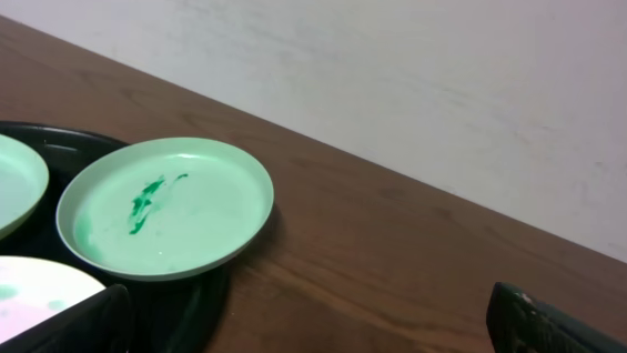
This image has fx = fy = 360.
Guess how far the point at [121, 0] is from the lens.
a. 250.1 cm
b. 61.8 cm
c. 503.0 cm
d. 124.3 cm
b

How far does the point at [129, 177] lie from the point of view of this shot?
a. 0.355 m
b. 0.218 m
a

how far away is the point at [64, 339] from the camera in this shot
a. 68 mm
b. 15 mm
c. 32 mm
a

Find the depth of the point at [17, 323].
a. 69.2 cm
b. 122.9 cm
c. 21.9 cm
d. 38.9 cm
c

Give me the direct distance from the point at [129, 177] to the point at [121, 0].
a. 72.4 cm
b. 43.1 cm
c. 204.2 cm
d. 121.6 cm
b

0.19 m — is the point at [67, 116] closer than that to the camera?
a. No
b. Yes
a

